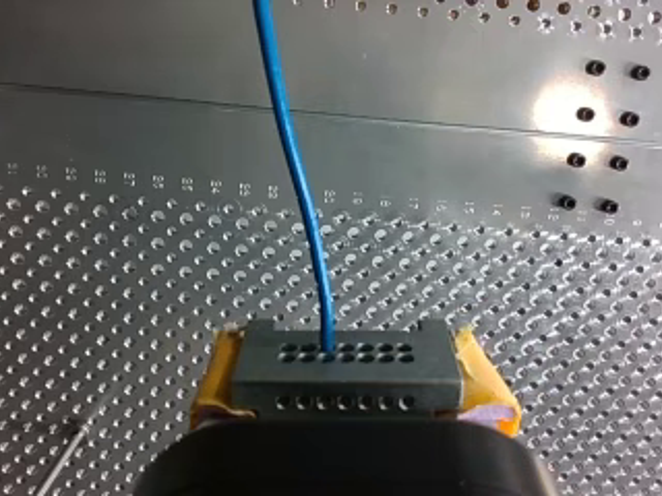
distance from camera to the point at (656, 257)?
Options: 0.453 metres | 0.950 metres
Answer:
0.453 metres
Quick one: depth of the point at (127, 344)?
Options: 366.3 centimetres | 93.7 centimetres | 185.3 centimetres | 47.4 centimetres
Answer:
47.4 centimetres
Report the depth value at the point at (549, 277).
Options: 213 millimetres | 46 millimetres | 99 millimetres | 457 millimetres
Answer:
457 millimetres
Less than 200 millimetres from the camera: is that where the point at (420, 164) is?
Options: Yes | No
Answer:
No
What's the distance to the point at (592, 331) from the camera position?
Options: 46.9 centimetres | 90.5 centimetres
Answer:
46.9 centimetres
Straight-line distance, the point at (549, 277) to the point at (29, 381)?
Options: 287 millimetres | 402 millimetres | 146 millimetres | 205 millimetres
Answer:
402 millimetres
